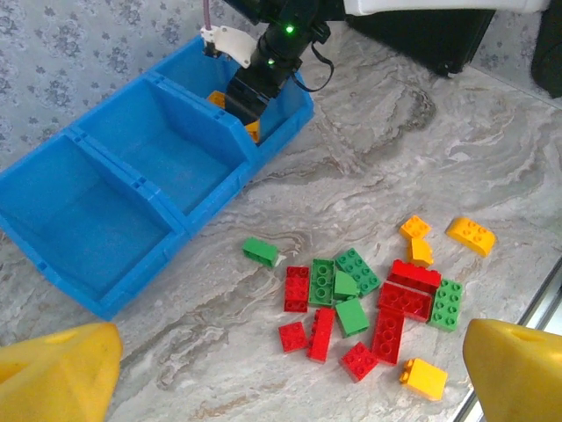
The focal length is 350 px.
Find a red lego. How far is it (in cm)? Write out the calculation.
Position in the image: (407, 274)
Edge pixels: (391, 269), (439, 284)
Size in the image = √((439 - 391)² + (284 - 269)²) = 50 px
Real size ≈ 6.5 cm
Depth = focal length × real size / size in the image = 350 × 6.5 / 50 = 45.5 cm
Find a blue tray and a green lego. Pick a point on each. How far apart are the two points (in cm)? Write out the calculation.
Blue tray: at (108, 200), depth ≈ 57.2 cm
Green lego: at (256, 250), depth ≈ 48.6 cm
Gap in the image plane ≈ 26.5 cm
Depth gap = 57.2 - 48.6 = 8.6 cm
Distance = √(gap in the image plane² + depth gap²) = √(26.5² + 8.6²) = 27.9 cm
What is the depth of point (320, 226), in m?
0.536
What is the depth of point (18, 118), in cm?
55.1
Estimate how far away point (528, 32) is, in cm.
67.4
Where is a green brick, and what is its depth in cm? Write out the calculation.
Position in the image: (445, 309)
Edge pixels: (441, 328), (454, 281)
Size in the image = √((454 - 441)² + (328 - 281)²) = 49 px
Real size ≈ 6.6 cm
Depth = focal length × real size / size in the image = 350 × 6.6 / 49 = 47.1 cm
